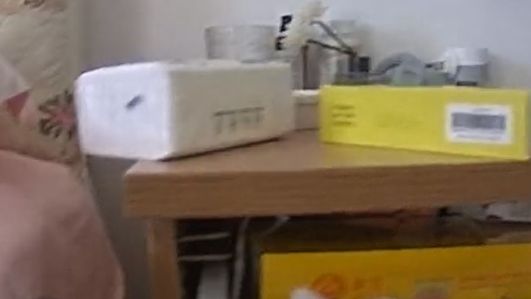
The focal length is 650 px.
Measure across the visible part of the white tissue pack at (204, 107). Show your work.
True size ≈ 15.3 cm
Opposite edges: (78, 115), (292, 102)
Size in pixels = √((292 - 78)² + (115 - 102)²) = 214 px
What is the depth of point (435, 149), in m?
0.390
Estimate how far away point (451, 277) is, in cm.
39.3
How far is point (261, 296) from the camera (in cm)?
37.5
